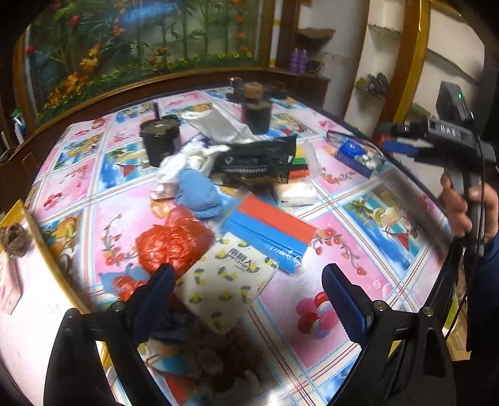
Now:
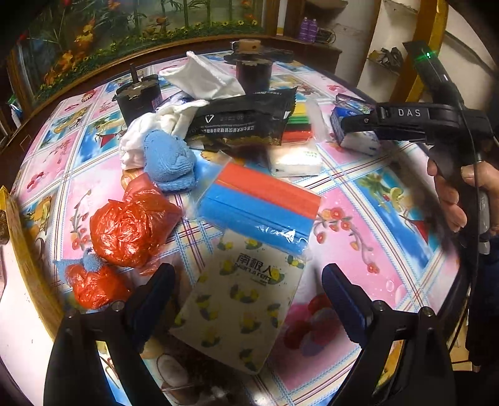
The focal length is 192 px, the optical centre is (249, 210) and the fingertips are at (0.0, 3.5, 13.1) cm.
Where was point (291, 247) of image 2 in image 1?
[289, 262]
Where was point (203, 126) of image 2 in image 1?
[224, 166]
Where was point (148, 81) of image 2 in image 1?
[169, 121]
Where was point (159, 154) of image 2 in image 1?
[196, 188]
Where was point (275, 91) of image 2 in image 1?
[280, 139]
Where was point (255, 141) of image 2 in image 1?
[267, 180]
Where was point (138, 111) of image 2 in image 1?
[160, 147]
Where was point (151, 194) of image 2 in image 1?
[192, 220]
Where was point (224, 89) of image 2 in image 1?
[239, 135]
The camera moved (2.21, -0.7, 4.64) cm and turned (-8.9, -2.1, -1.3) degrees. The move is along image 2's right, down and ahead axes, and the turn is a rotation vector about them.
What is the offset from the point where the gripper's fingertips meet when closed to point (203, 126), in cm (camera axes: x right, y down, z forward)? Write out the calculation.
Match in image 1: (224, 166)
Lens distortion: too large to triangulate
Depth ≈ 15.8 cm
Right of the camera ≈ -4.1 cm
Down from the camera ≈ -7.6 cm
Offset = (right, down, depth) - fingertips = (-4.1, -7.6, 15.8) - (0.0, 3.5, 13.1) = (-4.1, -11.1, 2.7) cm
Between the fingers? no
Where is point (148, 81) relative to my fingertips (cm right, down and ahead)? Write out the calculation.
Match in image 1: (169, 121)
Lens distortion: too large to triangulate
Depth ≈ 17.7 cm
Right of the camera ≈ -12.7 cm
Down from the camera ≈ -16.2 cm
Offset = (right, down, depth) - fingertips = (-12.7, -16.2, 17.7) - (0.0, 3.5, 13.1) = (-12.7, -19.7, 4.6) cm
Between the fingers? no
